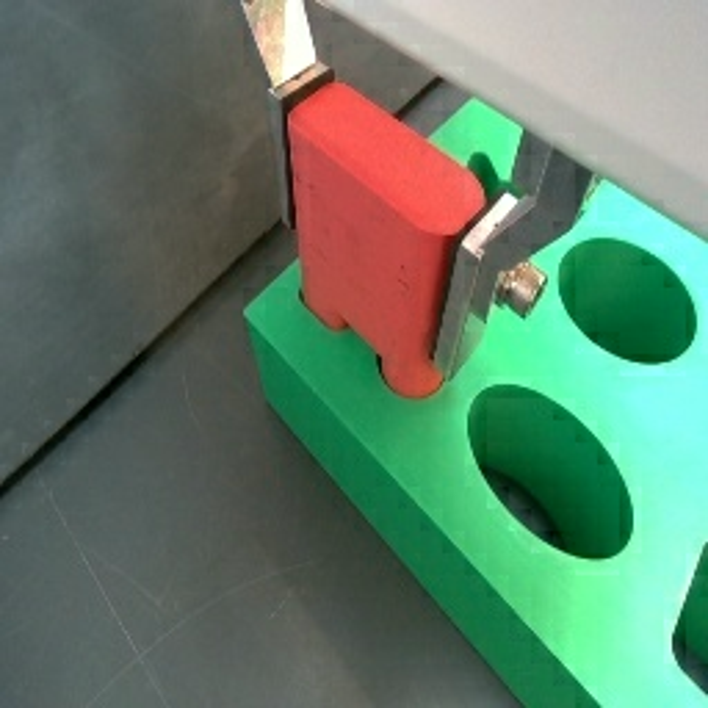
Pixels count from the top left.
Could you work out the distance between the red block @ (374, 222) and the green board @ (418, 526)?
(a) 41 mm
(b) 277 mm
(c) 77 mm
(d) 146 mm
c

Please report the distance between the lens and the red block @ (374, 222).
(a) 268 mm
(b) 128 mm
b

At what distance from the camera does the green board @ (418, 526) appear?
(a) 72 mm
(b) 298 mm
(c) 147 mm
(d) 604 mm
c

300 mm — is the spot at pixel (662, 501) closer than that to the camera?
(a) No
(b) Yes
b

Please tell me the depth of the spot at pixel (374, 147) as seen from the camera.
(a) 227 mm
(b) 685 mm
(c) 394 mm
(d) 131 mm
d

